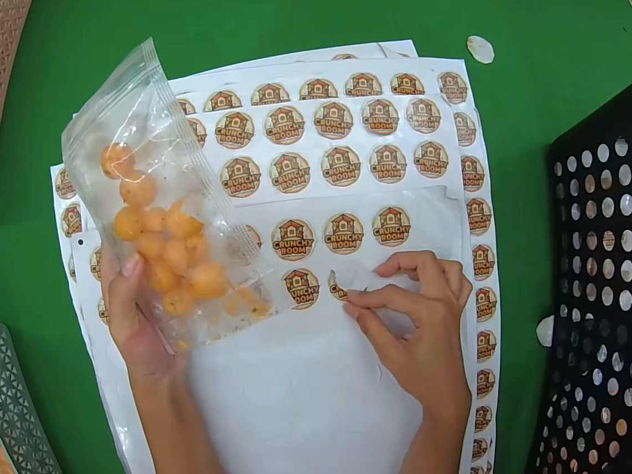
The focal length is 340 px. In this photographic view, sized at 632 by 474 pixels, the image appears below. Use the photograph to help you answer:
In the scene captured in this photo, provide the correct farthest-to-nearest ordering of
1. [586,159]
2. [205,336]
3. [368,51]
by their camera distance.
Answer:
[368,51], [586,159], [205,336]

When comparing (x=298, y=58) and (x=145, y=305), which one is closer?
(x=145, y=305)

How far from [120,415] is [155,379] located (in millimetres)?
109

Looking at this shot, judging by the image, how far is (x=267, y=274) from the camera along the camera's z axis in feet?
0.85

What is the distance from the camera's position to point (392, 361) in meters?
0.23

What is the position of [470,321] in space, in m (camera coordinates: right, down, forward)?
(0.135, 0.073, 0.269)

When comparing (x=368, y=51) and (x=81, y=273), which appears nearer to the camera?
(x=81, y=273)

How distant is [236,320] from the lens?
0.590 feet

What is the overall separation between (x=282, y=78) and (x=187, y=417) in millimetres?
278

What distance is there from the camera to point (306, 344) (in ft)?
0.85

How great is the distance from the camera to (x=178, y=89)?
253 millimetres

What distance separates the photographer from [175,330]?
18.2cm

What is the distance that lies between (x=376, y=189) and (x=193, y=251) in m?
0.15

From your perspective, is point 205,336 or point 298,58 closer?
point 205,336

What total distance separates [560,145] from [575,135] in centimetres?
2.8

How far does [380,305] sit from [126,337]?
16.8cm

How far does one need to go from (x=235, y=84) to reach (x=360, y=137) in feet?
0.36

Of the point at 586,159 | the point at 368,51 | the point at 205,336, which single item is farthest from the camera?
the point at 368,51

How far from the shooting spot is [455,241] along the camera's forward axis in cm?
26.8

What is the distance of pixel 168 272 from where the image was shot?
0.17 m

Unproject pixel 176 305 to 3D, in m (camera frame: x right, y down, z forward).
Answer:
(-0.076, 0.038, 0.175)

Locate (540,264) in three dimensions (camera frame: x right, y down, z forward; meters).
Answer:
(0.222, 0.028, 0.284)

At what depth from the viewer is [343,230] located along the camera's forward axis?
0.862 feet
